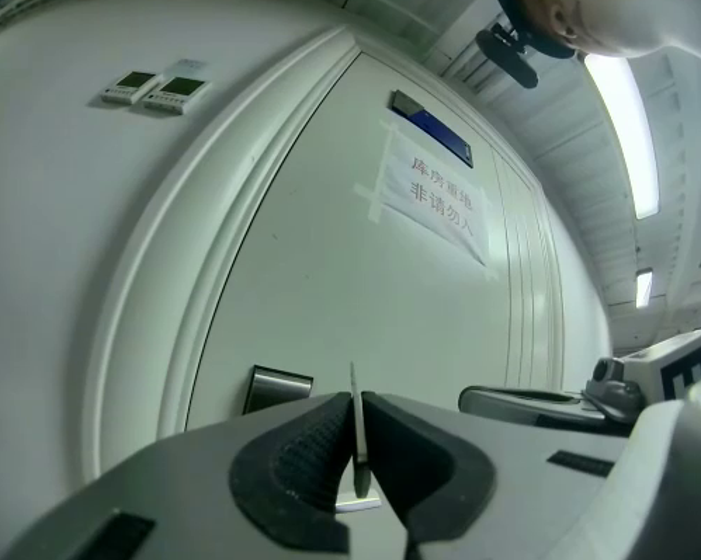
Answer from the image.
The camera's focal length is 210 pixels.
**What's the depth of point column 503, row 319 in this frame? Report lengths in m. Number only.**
0.427

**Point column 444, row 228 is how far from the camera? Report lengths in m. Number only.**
0.395

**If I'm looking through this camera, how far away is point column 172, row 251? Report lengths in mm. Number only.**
183

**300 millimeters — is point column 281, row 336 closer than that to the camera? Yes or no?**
Yes.

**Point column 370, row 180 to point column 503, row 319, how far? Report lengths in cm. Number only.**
42.3

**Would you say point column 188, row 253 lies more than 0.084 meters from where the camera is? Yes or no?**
Yes.

